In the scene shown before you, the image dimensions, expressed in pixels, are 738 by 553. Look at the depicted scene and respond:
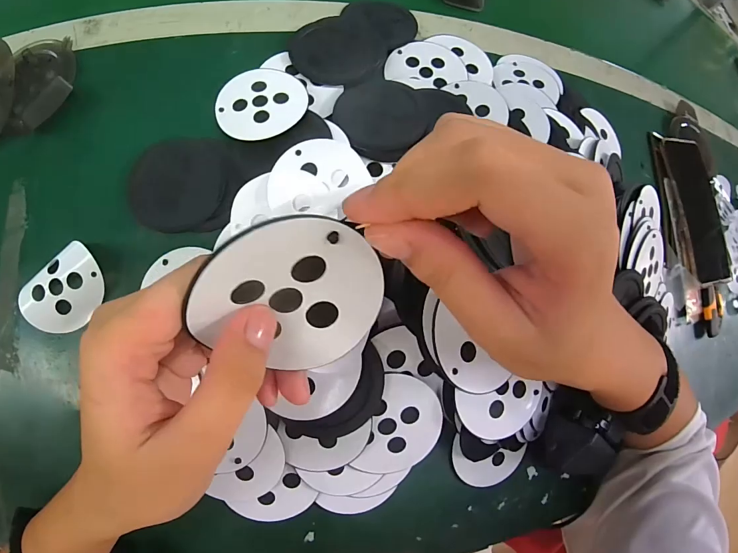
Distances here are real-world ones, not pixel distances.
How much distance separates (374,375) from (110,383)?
13.8cm

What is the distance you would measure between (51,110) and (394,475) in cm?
33.3

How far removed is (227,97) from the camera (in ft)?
0.806

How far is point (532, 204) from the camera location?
0.300ft

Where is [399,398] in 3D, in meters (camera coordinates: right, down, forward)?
(0.019, 0.067, 0.219)

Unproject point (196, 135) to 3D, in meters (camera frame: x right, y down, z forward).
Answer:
(-0.109, -0.093, 0.239)

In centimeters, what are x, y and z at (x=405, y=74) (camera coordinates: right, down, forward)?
(3.3, -14.7, 27.8)

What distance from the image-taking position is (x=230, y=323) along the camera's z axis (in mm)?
117

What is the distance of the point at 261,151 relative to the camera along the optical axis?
24.4cm

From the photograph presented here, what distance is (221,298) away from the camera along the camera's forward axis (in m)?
0.112

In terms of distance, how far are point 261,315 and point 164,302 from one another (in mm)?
31

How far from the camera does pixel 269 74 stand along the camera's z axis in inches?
9.97

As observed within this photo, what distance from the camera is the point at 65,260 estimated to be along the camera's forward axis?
191 mm

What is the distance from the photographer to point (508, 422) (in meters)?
0.223

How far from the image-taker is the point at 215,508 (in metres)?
0.208
